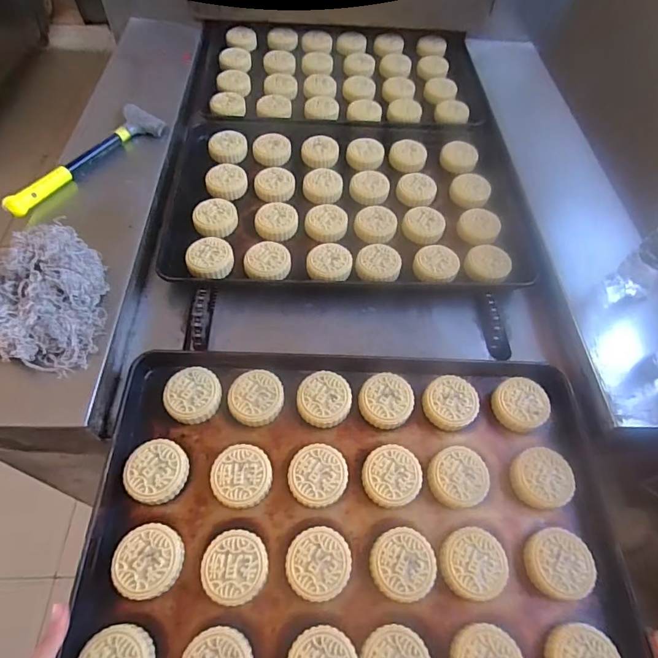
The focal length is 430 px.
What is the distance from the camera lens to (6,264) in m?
0.542

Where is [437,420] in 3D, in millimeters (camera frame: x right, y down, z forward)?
(143, 121, 571)

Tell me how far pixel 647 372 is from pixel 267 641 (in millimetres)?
575

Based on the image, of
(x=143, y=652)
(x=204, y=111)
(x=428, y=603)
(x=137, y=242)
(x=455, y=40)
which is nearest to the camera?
(x=143, y=652)

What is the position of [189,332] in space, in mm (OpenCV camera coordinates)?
(-205, 6, 642)

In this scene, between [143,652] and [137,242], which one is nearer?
[143,652]

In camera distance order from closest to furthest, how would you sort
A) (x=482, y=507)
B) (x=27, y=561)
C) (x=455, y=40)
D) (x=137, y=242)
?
(x=482, y=507) → (x=137, y=242) → (x=455, y=40) → (x=27, y=561)

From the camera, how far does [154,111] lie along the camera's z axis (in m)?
0.847

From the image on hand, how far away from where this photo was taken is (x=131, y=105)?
2.686ft

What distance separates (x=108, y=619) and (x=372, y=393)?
38.0cm

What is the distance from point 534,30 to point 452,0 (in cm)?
20.9

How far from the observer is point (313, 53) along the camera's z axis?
101.5 centimetres

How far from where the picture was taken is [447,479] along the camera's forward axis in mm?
529

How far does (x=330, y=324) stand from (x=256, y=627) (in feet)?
1.287

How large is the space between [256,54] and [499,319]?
0.830m

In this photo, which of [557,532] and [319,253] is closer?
[557,532]

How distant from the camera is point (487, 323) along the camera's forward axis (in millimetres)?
679

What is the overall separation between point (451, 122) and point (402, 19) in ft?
1.114

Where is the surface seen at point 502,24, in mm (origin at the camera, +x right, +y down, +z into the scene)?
(411, -720, 1028)

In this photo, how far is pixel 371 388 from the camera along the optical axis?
1.908 feet

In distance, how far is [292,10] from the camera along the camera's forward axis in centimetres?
104.9

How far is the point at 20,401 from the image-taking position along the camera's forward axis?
0.543 metres

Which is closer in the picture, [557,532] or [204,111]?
[557,532]
